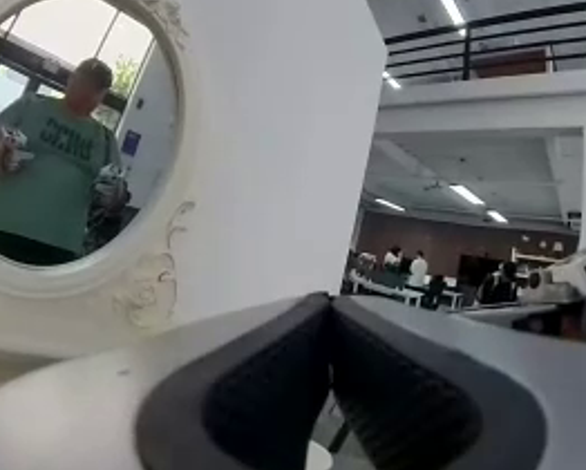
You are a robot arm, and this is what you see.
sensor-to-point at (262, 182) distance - 3.1 feet
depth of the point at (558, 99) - 7.2 feet
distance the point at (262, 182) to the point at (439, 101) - 9.0 feet
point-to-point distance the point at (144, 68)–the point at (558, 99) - 10.0 feet
